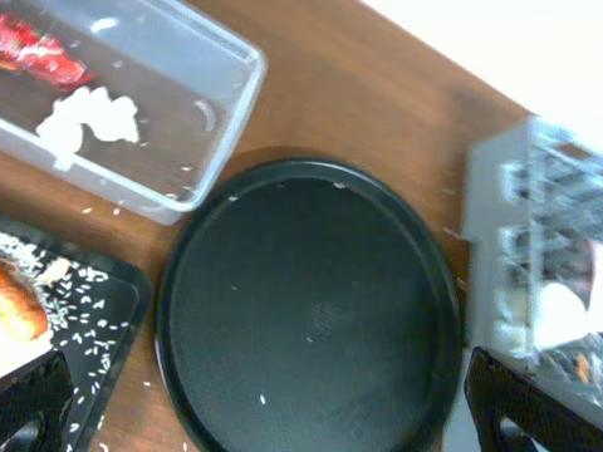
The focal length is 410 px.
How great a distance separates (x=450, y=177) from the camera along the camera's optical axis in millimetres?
596

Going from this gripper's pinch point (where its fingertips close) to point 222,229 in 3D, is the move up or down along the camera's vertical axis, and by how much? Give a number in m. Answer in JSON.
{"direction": "up", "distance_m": 0.031}

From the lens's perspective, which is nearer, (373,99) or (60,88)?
(60,88)

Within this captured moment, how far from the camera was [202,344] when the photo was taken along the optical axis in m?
0.391

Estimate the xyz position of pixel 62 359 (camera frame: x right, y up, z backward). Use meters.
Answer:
(-0.054, -0.030, -0.088)

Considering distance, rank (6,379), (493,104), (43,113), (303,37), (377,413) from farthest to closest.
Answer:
1. (493,104)
2. (303,37)
3. (377,413)
4. (43,113)
5. (6,379)

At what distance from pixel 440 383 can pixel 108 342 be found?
371 mm

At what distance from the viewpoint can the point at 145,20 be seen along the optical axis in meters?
0.393

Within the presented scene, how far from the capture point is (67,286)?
0.353 metres

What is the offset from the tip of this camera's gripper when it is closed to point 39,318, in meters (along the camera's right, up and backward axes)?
(-0.204, -0.041, -0.218)

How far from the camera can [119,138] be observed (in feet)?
1.333

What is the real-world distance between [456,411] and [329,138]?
35.7 centimetres

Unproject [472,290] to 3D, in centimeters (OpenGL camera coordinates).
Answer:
(21.7, -8.2, -53.4)

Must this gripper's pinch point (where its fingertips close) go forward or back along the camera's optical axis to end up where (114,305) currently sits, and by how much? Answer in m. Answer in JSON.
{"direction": "forward", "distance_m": 0.271}

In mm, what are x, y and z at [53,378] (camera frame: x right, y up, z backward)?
(-54, -33, -84)

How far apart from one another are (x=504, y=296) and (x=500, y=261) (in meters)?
0.045

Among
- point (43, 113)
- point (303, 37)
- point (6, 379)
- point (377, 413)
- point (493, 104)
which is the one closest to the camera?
point (6, 379)

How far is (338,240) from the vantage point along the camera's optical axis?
48.6 cm

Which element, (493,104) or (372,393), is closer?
(372,393)

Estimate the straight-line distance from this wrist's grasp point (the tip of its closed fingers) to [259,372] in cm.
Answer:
33.5

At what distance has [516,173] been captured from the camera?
21.47 inches

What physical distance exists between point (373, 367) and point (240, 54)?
361 mm

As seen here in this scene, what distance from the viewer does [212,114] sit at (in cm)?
46.0

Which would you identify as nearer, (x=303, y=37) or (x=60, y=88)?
(x=60, y=88)

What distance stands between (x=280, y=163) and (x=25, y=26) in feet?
0.958

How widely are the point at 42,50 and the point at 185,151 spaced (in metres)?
0.169

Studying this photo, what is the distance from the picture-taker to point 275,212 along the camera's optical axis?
0.461m
